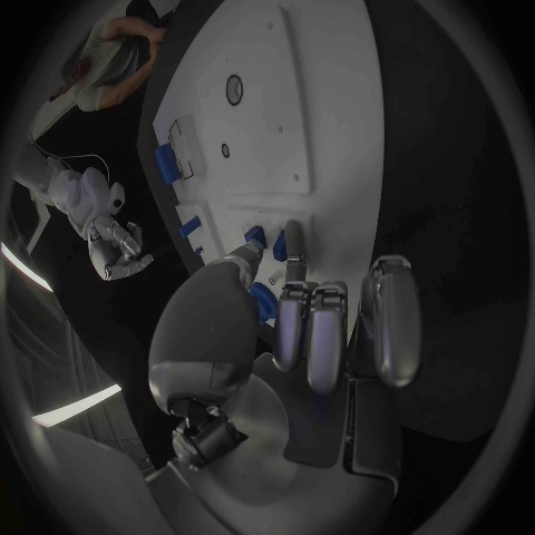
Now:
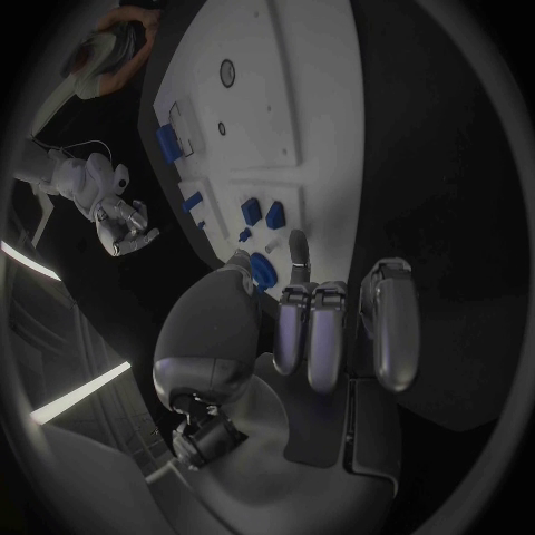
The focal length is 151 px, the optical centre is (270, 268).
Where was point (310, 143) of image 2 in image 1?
[324, 168]
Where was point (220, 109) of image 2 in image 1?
[224, 129]
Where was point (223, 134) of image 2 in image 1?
[226, 156]
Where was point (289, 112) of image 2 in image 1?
[303, 133]
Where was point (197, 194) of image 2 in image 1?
[196, 219]
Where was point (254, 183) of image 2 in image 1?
[259, 210]
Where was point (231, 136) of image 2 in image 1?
[235, 159]
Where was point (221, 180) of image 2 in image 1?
[221, 205]
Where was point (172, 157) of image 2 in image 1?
[170, 179]
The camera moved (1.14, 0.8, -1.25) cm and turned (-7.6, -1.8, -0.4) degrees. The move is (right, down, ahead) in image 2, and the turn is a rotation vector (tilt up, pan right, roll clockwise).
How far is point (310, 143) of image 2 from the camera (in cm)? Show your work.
Same point in image 1: (324, 168)
Lens distortion: too large to triangulate
Estimated depth ≈ 9.8 cm
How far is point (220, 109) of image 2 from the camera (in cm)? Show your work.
Same point in image 1: (224, 129)
Lens distortion: too large to triangulate
Estimated depth ≈ 11.9 cm
